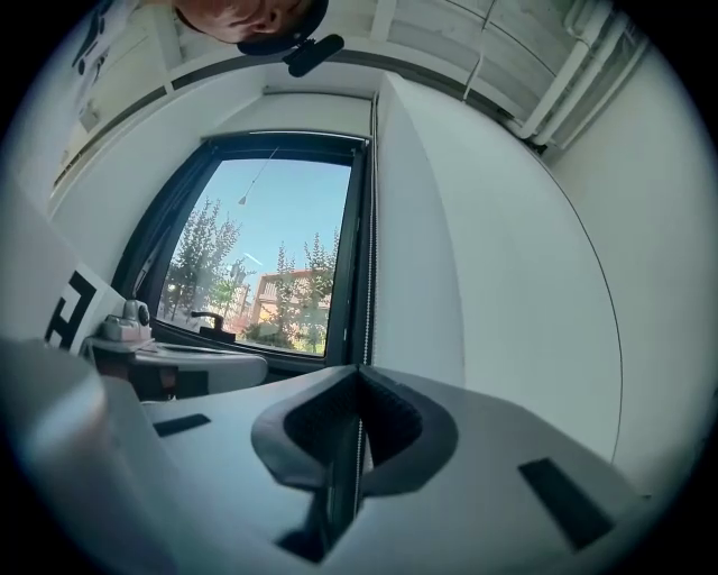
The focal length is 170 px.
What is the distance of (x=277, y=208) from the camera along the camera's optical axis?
1.628 ft

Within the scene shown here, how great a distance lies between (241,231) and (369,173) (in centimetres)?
44.5

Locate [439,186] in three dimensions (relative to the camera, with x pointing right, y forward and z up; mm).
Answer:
(73, 136, 90)

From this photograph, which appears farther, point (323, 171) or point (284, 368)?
point (323, 171)

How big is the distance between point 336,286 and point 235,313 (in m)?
0.30

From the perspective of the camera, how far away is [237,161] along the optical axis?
53.3 centimetres

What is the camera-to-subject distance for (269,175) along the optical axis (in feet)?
1.73

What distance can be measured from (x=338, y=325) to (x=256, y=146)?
0.76 meters

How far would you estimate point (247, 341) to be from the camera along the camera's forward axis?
0.39 m

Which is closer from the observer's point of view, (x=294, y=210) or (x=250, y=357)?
(x=250, y=357)

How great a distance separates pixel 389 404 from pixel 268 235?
0.54 metres

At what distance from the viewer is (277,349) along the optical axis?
1.266 feet

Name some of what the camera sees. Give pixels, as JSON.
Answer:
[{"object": "reddish building", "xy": [281, 303]}]

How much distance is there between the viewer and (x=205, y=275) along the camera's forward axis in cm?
41.3

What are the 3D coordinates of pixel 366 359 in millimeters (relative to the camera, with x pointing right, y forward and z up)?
(11, 291, -136)

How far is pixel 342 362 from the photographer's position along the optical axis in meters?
0.31

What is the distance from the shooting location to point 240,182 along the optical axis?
0.51m

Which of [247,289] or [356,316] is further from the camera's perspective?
[247,289]
